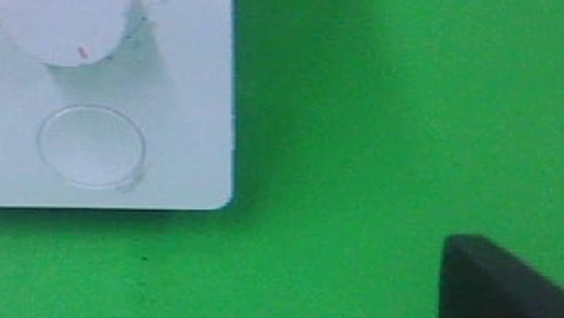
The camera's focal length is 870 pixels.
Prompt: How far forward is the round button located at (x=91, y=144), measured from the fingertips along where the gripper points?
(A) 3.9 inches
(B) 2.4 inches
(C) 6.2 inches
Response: (C)

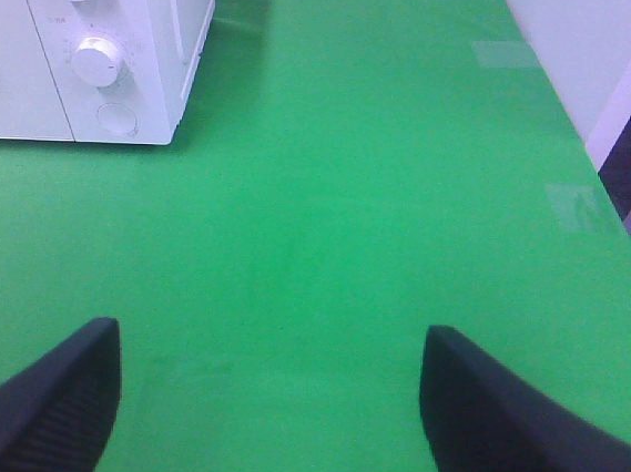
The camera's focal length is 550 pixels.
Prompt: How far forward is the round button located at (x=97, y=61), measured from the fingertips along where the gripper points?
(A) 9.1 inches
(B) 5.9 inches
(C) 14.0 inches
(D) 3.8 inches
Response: (C)

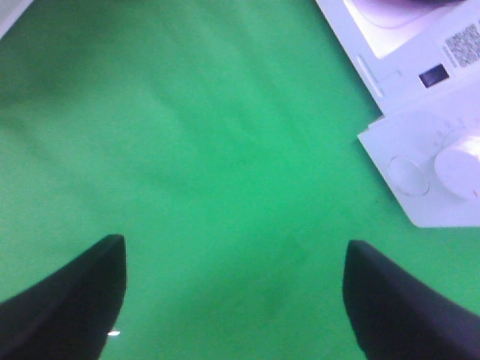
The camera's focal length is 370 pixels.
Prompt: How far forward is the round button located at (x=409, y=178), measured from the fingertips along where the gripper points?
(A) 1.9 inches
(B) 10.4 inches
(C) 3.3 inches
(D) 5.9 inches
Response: (D)

